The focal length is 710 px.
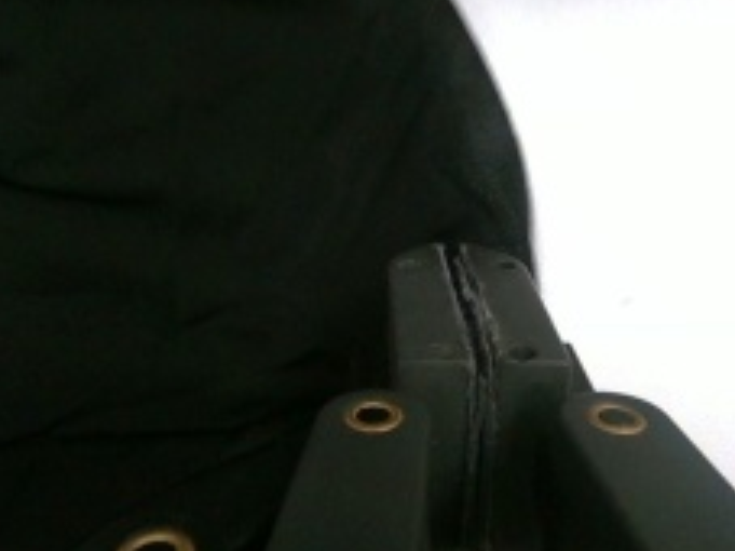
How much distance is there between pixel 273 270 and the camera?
0.123 meters

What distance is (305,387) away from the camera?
0.365ft

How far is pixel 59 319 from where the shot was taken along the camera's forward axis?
4.49 inches

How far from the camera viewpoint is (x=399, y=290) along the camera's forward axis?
95mm

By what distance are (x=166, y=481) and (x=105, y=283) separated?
3.6 cm

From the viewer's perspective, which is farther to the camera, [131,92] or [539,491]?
[131,92]

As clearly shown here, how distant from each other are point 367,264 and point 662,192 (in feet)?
0.206

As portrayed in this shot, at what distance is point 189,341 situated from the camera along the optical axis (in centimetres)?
11.5

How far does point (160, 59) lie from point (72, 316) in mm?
56

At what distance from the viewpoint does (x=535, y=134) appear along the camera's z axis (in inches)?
5.36

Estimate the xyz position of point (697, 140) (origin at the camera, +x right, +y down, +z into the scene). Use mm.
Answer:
(69, -28, 143)

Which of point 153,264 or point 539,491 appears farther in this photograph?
point 153,264

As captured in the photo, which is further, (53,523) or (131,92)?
(131,92)

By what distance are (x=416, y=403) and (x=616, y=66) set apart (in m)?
0.107

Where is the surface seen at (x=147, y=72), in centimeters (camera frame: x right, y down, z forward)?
(-4.3, -4.0, 13.8)

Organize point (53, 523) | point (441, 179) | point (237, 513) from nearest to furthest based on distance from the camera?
point (237, 513), point (53, 523), point (441, 179)

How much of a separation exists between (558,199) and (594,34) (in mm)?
44

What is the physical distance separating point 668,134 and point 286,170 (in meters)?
0.079

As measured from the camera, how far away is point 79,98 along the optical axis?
134 mm

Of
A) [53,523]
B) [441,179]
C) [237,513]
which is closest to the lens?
[237,513]

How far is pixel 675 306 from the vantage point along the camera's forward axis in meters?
0.130

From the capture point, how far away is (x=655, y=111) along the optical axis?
14.5 centimetres

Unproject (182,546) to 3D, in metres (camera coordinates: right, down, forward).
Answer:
(-0.015, 0.022, 0.058)
